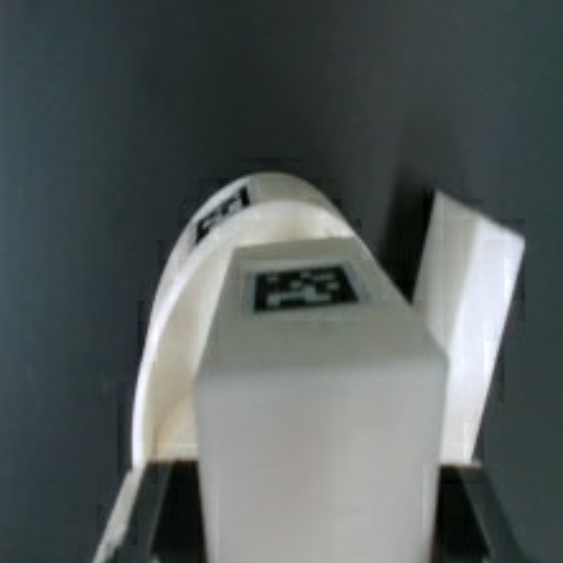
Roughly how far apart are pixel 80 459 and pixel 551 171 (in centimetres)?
21.4

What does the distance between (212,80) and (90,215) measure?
0.053m

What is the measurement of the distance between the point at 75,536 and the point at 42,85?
10.3 centimetres

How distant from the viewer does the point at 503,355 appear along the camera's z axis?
0.626 ft

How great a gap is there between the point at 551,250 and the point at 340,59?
11.4 centimetres

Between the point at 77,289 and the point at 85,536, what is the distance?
2.41 inches

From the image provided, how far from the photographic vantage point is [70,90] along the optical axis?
0.467 ft

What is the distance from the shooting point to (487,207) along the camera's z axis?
17.7cm

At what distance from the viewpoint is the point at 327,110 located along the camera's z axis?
0.520 feet

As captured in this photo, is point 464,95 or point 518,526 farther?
point 518,526

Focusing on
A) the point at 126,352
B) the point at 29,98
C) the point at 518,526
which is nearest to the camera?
the point at 29,98

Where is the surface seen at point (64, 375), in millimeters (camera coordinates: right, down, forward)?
(-84, 21, 158)

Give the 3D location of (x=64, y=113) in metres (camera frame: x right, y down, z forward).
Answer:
(-0.077, -0.034, 0.143)

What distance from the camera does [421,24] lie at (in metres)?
0.159

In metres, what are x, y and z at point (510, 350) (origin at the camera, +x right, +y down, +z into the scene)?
(0.109, 0.018, 0.191)

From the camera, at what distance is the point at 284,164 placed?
0.159 metres

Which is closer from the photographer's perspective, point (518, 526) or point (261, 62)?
point (261, 62)

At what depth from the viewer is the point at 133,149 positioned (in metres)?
0.149

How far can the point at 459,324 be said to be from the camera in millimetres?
149

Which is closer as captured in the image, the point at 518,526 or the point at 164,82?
the point at 164,82

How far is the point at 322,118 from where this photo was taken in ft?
0.520

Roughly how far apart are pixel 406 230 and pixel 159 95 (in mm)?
105

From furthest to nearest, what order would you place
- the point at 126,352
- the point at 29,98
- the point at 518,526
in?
the point at 518,526
the point at 126,352
the point at 29,98
